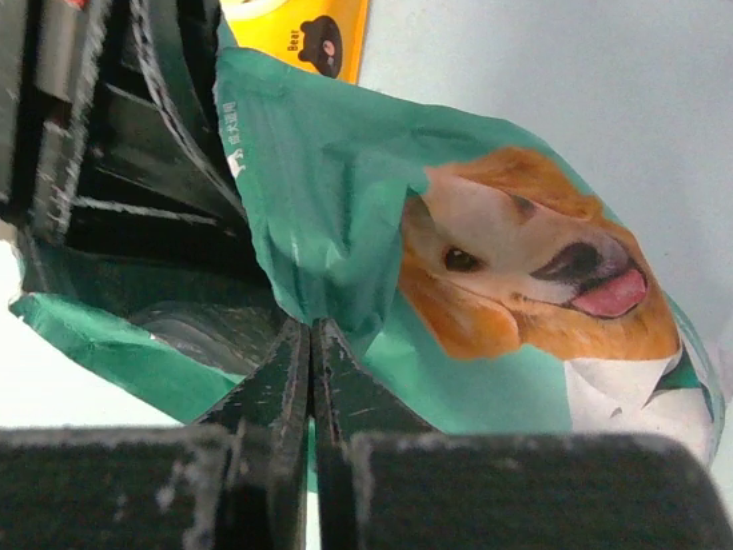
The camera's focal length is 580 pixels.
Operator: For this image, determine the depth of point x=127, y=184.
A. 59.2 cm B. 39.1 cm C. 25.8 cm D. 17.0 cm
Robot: D
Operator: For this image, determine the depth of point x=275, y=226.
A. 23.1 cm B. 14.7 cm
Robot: B
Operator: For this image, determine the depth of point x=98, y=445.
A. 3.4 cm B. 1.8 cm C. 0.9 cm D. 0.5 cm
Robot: A
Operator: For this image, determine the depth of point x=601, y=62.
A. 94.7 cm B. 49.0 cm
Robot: B
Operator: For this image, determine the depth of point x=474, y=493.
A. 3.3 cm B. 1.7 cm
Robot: A
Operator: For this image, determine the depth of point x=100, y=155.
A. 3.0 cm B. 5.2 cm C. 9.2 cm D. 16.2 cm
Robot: D
